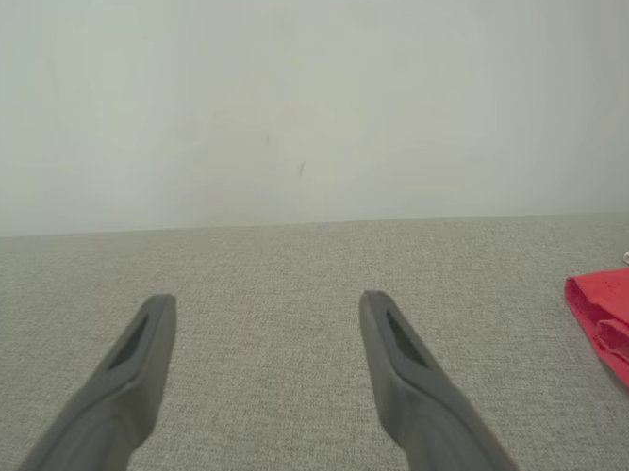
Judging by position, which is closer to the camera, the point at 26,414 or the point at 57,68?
the point at 26,414

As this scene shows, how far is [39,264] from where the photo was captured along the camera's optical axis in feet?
1.17

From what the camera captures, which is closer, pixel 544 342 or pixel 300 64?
pixel 544 342

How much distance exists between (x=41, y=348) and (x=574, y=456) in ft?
0.86

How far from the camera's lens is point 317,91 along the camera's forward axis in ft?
1.60

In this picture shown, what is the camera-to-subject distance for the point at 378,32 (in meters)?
0.46

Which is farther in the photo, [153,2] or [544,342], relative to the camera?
[153,2]

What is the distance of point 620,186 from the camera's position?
0.48m

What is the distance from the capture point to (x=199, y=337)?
0.793 feet

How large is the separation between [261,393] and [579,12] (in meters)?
0.43

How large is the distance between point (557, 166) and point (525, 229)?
0.19 m

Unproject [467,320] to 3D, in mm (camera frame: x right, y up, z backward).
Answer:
(78, -43, -237)

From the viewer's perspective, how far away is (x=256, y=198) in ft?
1.78

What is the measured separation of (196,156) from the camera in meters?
0.53

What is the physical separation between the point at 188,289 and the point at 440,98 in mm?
320

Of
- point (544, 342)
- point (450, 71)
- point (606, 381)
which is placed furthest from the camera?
point (450, 71)

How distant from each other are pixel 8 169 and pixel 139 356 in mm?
610

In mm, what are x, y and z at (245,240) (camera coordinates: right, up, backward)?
(-54, -4, -364)

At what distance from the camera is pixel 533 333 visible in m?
0.22

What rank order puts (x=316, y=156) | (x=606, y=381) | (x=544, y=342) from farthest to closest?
(x=316, y=156) > (x=544, y=342) > (x=606, y=381)

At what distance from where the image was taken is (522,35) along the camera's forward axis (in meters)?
0.44

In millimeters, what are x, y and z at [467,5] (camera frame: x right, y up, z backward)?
(134, 202, -442)

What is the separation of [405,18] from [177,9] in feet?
0.72
